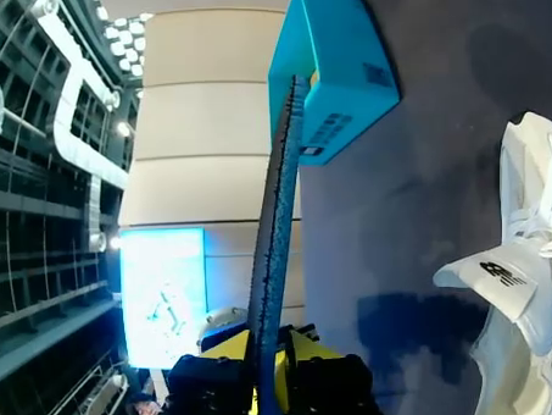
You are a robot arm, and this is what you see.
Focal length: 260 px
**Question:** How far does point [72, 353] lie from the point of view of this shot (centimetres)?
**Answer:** around 347.5cm

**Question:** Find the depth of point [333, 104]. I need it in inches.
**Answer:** around 15.1in

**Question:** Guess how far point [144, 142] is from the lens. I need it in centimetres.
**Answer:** around 206.7cm

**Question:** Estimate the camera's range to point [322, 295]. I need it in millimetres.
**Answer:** around 705mm

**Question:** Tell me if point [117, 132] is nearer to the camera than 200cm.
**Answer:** no

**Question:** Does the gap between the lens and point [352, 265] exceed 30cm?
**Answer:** yes

